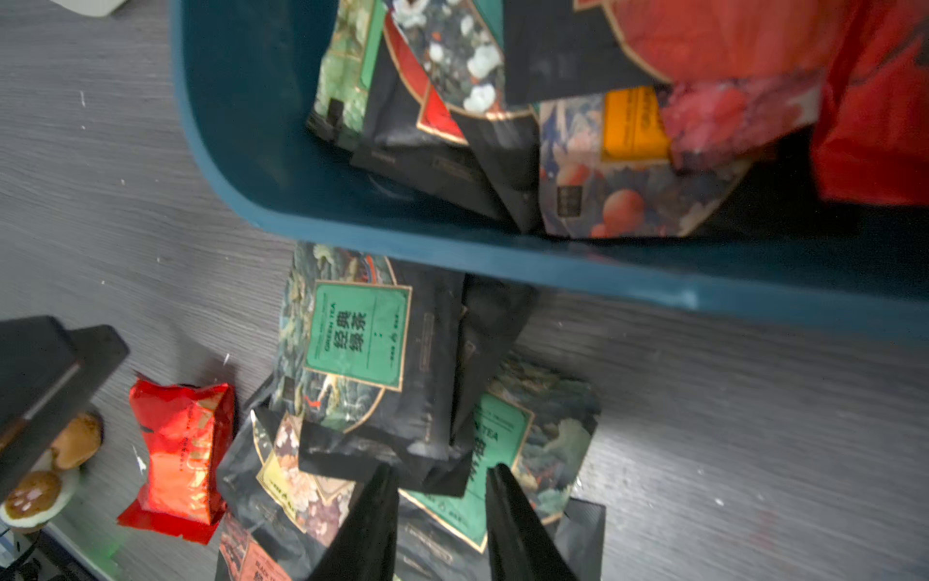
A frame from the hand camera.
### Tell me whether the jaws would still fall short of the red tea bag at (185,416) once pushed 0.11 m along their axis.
no

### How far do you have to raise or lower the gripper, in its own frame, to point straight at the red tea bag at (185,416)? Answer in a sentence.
The gripper should go 0.046 m down.

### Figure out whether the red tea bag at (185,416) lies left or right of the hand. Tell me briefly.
Left, that's it.

